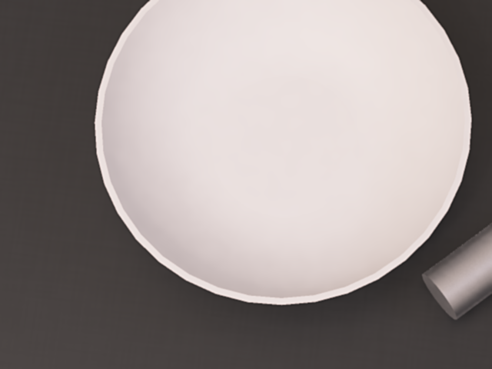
- Depth to the bowl seen at [283, 140], please.
- 104.8 centimetres
- How far are the point at [407, 127] and the point at [66, 194] from each other?
- 17.0 centimetres
- Distance between the bowl seen at [283, 140] and the point at [342, 63] please
- 4.9 centimetres
- Is the point at [407, 127] at less than 47 centimetres from the camera? Return a boolean.
- false
- How much distance separates the camera from the point at [66, 194]?
- 105.1 centimetres
- Let me know the depth of the point at [141, 163].
- 103.3 centimetres
- Need depth of the point at [211, 39] from the camera.
- 105.4 centimetres
